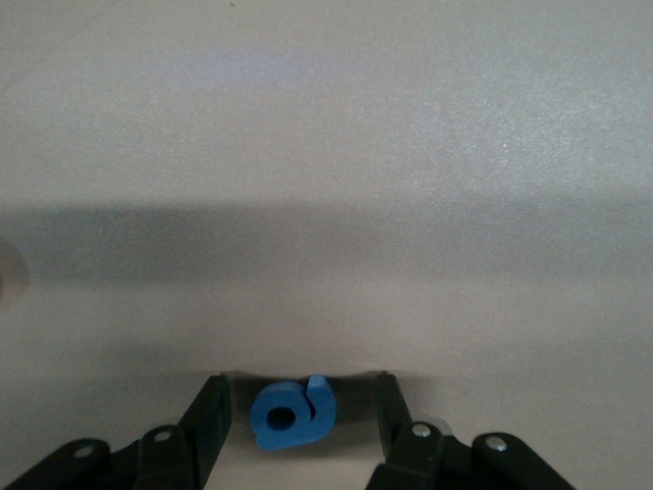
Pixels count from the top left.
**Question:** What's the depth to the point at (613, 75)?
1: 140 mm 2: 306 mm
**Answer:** 1

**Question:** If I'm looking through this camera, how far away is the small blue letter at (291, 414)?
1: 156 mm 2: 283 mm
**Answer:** 1

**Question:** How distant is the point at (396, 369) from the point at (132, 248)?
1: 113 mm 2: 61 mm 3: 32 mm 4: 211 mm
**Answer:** 1

